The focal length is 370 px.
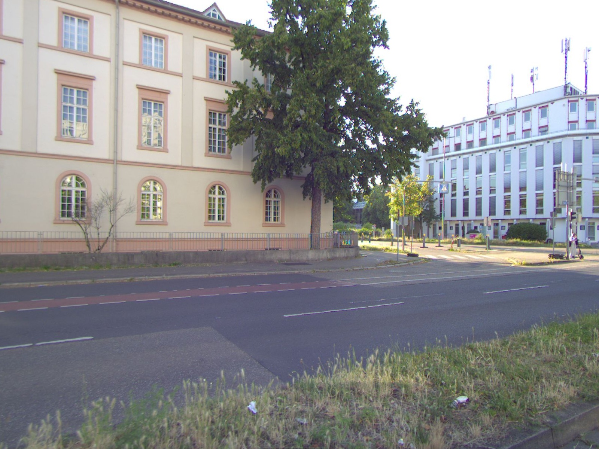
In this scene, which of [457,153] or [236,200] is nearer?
[236,200]

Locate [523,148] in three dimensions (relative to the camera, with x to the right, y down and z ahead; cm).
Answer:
(3610, -1180, 5976)

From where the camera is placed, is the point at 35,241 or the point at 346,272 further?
the point at 35,241

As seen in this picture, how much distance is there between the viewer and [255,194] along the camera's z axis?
72.9 feet

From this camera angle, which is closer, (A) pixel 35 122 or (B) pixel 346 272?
(B) pixel 346 272

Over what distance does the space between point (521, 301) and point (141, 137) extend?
1858 centimetres

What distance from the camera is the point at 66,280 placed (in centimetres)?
1131

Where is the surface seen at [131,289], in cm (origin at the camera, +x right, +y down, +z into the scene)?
(-444, 165, 972)

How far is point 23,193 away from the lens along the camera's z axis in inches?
654

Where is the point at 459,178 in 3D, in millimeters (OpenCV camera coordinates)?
(29594, -8176, 68525)

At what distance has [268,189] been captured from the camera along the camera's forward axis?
75.8 ft

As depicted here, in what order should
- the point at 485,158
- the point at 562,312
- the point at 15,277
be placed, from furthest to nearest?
the point at 485,158 → the point at 15,277 → the point at 562,312

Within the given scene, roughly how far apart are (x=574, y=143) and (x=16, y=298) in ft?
222

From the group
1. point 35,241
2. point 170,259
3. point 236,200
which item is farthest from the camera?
point 236,200

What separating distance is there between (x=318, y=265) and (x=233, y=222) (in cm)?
734

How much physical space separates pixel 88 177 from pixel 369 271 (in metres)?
14.1

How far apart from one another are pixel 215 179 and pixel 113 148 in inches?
212

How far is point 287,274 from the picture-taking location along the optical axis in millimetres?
13744

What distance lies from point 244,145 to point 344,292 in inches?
585

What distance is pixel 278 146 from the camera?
1573cm

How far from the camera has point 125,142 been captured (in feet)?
61.6

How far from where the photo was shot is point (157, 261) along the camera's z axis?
15.5m

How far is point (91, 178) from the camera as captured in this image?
18.0m
